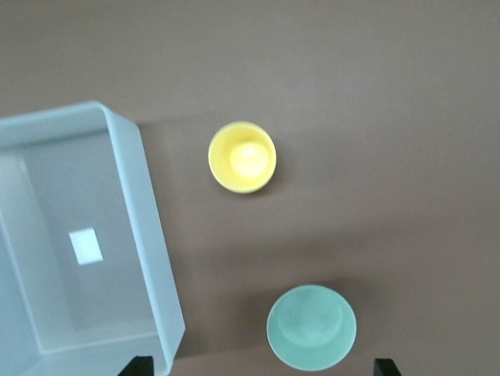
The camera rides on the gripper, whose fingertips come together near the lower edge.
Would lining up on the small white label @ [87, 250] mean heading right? No.
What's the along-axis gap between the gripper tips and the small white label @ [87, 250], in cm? 34.9 cm along the approach axis.
